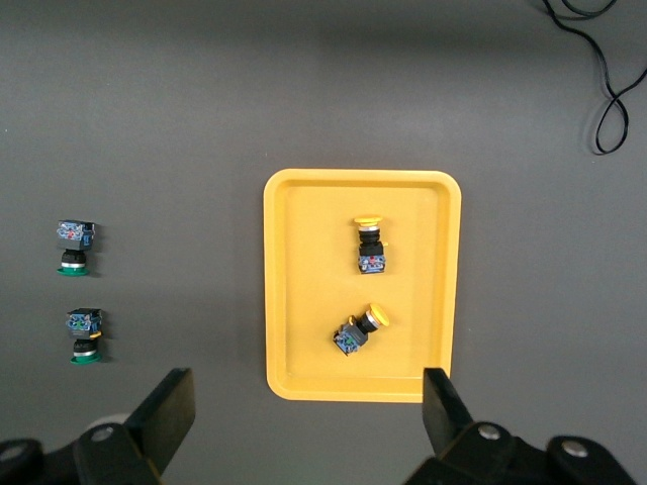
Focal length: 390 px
The tray at <315, 285> measures 0.26 metres across.
The camera sees the tray at <315, 285> at a depth of 0.57 metres.
